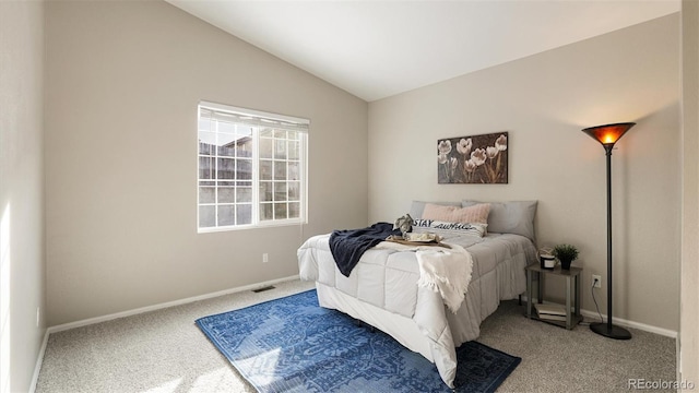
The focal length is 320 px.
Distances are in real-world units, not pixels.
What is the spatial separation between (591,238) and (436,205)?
1495 millimetres

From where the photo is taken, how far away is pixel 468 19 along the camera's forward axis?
2799 mm

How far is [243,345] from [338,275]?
0.90 meters

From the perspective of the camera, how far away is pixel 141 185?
310 centimetres

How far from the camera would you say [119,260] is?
3.00m

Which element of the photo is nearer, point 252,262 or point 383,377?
point 383,377

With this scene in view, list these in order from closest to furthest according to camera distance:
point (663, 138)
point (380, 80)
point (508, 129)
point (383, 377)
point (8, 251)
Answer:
point (8, 251) < point (383, 377) < point (663, 138) < point (508, 129) < point (380, 80)

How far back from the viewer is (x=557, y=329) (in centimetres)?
270

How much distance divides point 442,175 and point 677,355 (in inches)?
100

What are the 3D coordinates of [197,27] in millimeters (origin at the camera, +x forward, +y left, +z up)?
(3428, 1639, 1815)

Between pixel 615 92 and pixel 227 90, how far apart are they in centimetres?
384

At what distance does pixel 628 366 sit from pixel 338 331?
6.68 feet

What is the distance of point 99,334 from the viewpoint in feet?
8.66

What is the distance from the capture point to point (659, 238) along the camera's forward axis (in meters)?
2.62

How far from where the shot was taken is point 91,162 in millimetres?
2850

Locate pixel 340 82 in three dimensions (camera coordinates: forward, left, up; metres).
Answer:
(4.53, 0.13, 1.62)

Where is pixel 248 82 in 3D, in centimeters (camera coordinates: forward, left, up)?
(380, 120, 136)

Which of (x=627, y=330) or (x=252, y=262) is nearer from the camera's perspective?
(x=627, y=330)

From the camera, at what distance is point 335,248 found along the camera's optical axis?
272cm

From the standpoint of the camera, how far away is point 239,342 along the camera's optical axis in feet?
8.15

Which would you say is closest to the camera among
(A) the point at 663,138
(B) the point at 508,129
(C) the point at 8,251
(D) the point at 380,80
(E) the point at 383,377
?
(C) the point at 8,251

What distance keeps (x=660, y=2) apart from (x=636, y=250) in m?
1.97

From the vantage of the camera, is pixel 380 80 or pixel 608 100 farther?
pixel 380 80
